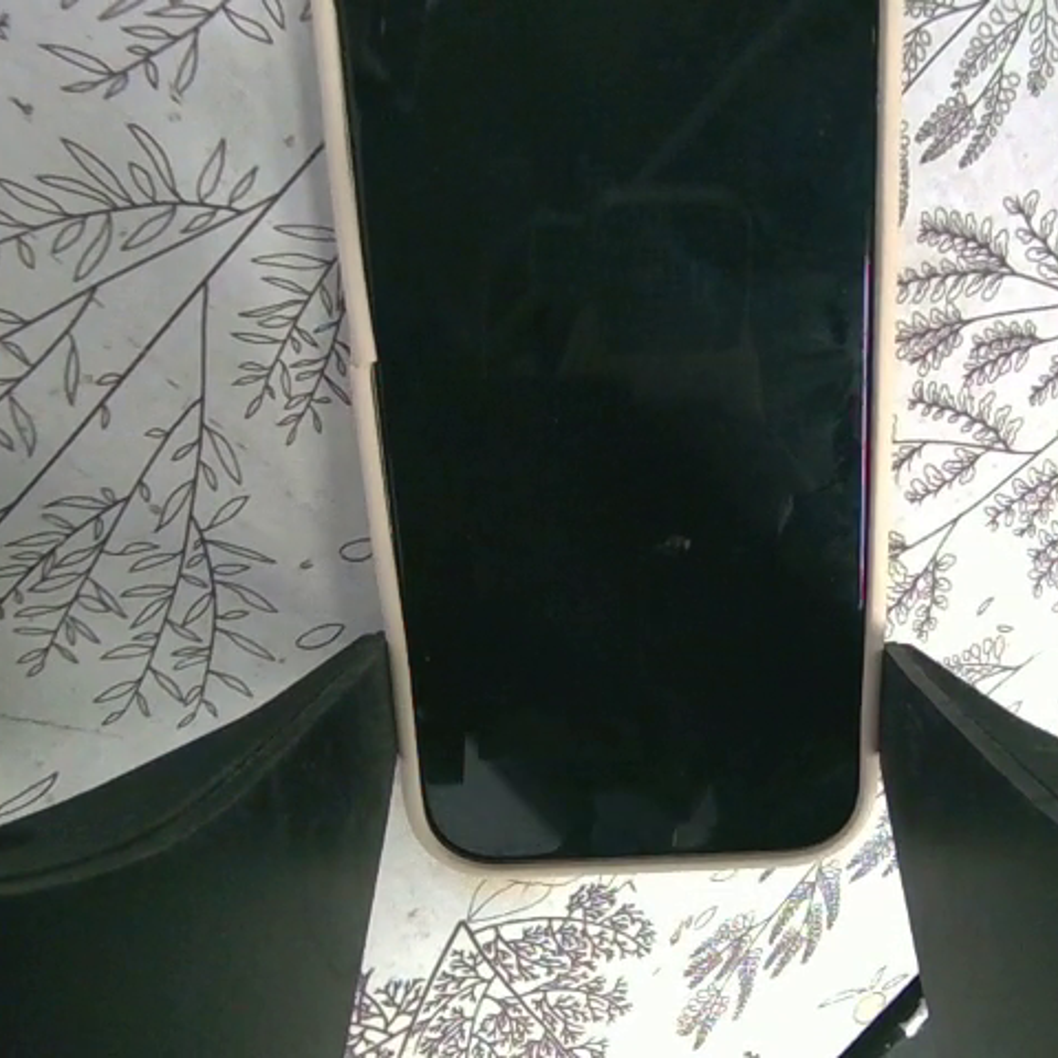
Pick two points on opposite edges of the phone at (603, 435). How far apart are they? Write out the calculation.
Physical span: about 7.1 cm
Edges: (360, 435), (871, 435)
Span in the image = 871 - 360 = 511 px
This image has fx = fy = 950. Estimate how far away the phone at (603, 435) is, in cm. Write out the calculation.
Distance = focal length * physical span / span in the image = 950 * 7.1 / 511 = 13.2 cm
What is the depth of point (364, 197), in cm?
12.2
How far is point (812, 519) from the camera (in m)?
0.137
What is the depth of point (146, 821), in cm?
7.9
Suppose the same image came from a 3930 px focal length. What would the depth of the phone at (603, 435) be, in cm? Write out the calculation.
Distance = focal length * physical span / span in the image = 3930 * 7.1 / 511 = 54.6 cm
